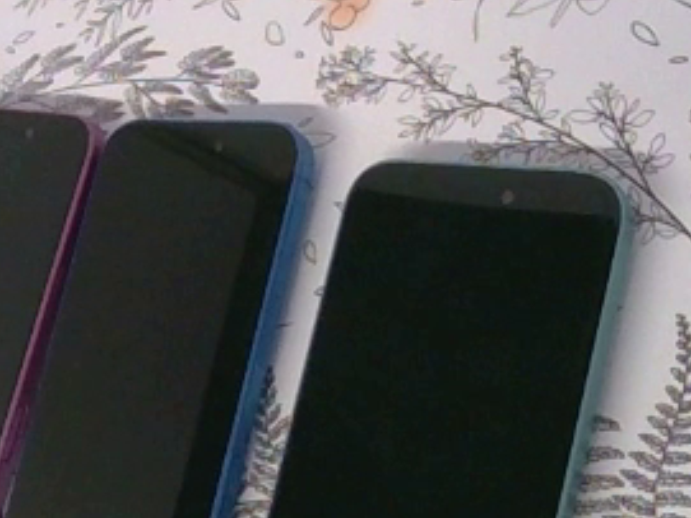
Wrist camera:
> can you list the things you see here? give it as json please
["phone with a purple edge", "phone with a blue edge", "phone with a teal edge", "white surface with leaf and plant drawings"]
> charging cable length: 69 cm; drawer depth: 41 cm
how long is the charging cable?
69 cm
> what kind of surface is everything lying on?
a white surface with a botanical print
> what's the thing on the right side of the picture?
it's a smartphone with a dark screen and a pale teal edge.
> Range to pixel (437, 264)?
10.2 inches.
